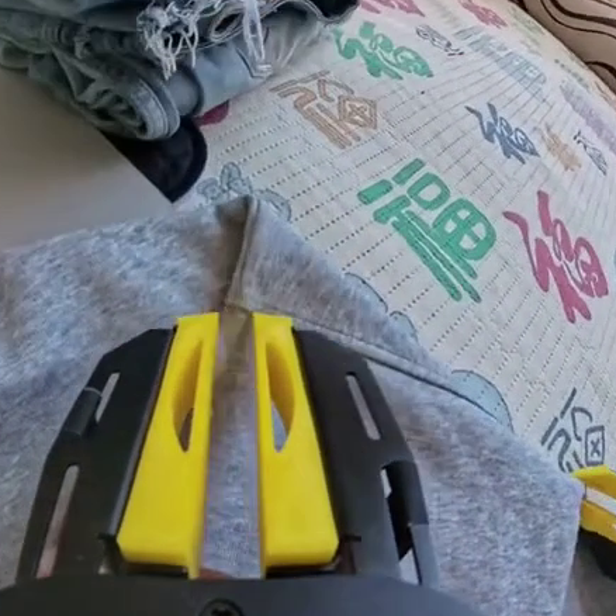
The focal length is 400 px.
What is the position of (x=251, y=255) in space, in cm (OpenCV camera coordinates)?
(-3.3, -3.1, 22.9)

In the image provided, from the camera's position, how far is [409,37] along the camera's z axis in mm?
476

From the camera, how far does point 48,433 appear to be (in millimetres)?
158

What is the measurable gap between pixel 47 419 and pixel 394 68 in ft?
1.590

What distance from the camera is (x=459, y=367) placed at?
0.267 m

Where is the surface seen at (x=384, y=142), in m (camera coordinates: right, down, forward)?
(0.075, -0.151, 0.349)

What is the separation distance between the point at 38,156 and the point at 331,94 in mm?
272

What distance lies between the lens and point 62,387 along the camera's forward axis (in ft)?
0.570

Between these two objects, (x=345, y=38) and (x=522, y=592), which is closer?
(x=522, y=592)

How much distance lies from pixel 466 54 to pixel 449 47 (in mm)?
32

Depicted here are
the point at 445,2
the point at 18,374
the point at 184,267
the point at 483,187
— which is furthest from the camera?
the point at 445,2

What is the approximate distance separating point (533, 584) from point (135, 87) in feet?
1.383

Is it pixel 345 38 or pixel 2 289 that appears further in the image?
pixel 345 38

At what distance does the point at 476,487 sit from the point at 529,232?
260 millimetres

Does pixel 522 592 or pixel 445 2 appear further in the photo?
pixel 445 2

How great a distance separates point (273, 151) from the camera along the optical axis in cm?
30.4

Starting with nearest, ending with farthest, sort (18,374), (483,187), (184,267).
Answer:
(18,374), (184,267), (483,187)

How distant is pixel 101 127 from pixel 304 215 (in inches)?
6.63

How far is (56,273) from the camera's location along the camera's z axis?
19.1 centimetres

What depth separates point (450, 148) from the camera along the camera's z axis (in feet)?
1.242

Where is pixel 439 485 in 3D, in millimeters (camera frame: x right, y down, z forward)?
(80, 102, 216)

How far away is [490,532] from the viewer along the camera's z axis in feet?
0.698

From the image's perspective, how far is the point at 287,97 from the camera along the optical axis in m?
0.339
